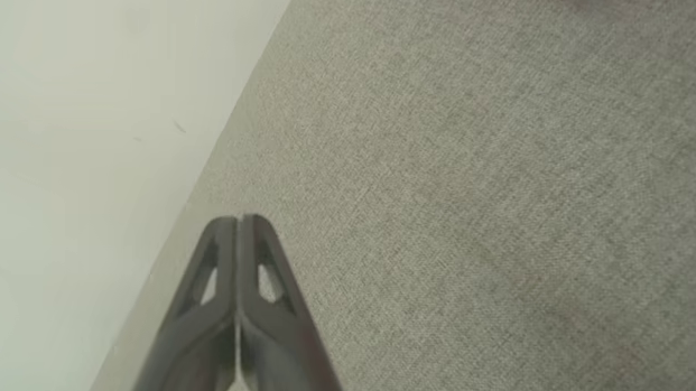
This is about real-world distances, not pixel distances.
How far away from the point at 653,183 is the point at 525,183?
3.9 centimetres

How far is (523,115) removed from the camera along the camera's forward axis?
0.203 m

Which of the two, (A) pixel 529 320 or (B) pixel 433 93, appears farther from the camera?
(B) pixel 433 93

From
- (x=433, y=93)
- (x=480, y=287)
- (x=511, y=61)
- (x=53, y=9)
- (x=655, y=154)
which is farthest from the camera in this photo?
(x=53, y=9)

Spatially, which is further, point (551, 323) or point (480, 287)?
point (480, 287)

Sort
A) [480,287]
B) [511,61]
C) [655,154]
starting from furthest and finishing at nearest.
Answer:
[511,61] → [480,287] → [655,154]

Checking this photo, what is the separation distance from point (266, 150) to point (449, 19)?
16.0 centimetres

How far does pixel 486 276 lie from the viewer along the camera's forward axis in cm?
19.0

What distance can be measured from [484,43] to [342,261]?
11.0cm

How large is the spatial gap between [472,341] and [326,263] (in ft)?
0.318

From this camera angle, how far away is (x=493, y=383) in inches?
6.91

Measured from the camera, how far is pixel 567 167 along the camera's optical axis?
0.598 ft

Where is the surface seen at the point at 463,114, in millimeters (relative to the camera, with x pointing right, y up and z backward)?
(45, 32, -229)

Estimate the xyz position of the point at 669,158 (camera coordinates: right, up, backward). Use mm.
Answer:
(85, 10, -160)

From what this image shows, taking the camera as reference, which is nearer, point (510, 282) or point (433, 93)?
point (510, 282)

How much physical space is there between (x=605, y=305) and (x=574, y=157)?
4.7cm

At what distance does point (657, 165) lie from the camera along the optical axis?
0.162 m

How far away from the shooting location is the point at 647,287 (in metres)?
0.154

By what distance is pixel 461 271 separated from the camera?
7.83 inches

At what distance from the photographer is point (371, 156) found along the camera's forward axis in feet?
0.893

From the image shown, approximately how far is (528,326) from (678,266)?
0.043 m

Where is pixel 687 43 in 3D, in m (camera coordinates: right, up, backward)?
(0.093, 0.042, -0.168)

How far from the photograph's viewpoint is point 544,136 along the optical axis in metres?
0.193
